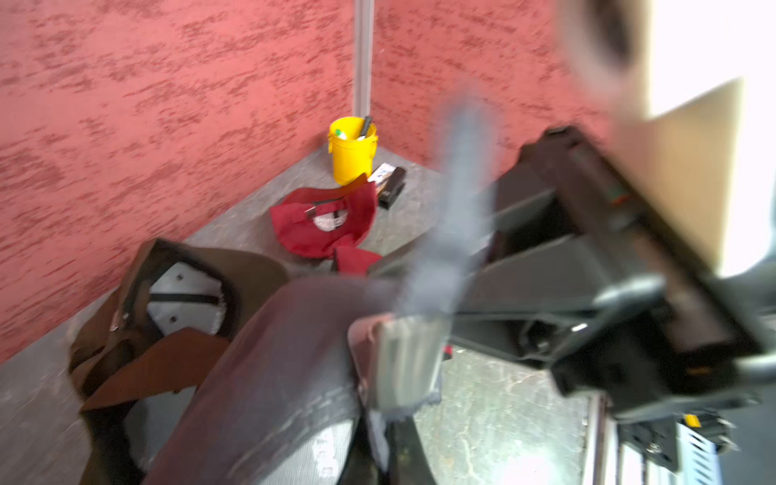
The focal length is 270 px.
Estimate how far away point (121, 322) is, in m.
0.289
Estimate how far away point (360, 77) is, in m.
0.734
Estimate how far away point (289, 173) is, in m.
0.657
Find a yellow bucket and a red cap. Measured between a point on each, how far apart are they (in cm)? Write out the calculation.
Yellow bucket: pixel (352, 155), depth ≈ 59.3 cm
Red cap: pixel (289, 235), depth ≈ 48.6 cm
Offset across the image ≈ 19.2 cm
Depth offset = 59.3 - 48.6 = 10.7 cm
Distance = √(offset across the image² + depth offset²) = √(19.2² + 10.7²) = 22.0 cm
